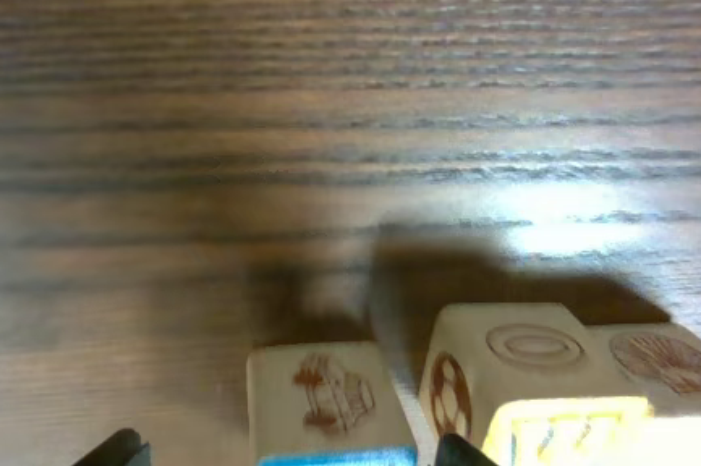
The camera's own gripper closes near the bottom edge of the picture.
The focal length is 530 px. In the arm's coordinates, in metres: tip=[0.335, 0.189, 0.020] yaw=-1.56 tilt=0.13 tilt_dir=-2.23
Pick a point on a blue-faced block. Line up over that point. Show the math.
Blue-faced block: at (332, 439)
Going straight down, the gripper lands at: (285, 459)
Offset right in the image ≈ 0.008 m
Offset up in the image ≈ 0.005 m
Image right, in the arm's axes = (cos(yaw), sin(yaw)) = (cos(-1.56), sin(-1.56)) = (0.011, -1.000)
Image up, in the arm's axes = (-sin(yaw), cos(yaw)) = (1.000, 0.011)
Move = offset right * image right + offset up * image up = 0.008 * (0.011, -1.000) + 0.005 * (1.000, 0.011) = (0.005, -0.008) m
Goal = tip + move = (0.335, 0.189) + (0.005, -0.008) = (0.340, 0.181) m
Distance to move = sqrt(0.005^2 + (-0.008)^2) = 0.009 m
Already lined up (within 0.02 m)? 0.009 < 0.02, so yes
